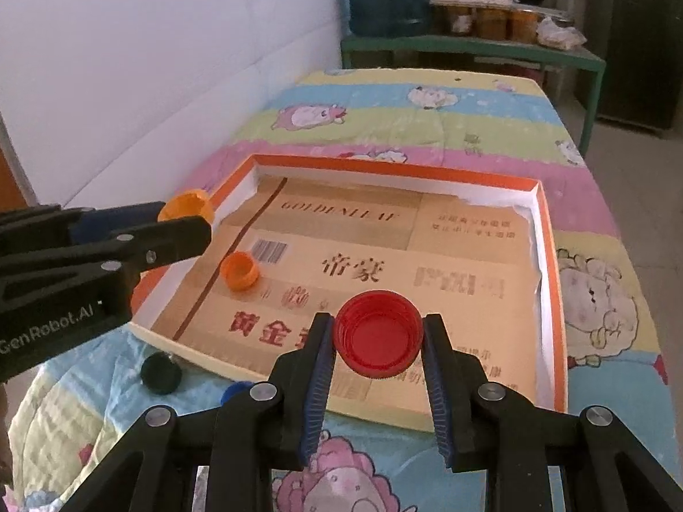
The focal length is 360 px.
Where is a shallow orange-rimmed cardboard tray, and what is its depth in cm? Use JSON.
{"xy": [462, 243], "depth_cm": 29.3}
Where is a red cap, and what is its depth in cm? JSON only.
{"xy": [379, 326], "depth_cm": 11.7}
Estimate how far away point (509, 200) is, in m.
0.325
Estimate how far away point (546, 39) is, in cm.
88.3
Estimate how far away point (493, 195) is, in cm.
32.9
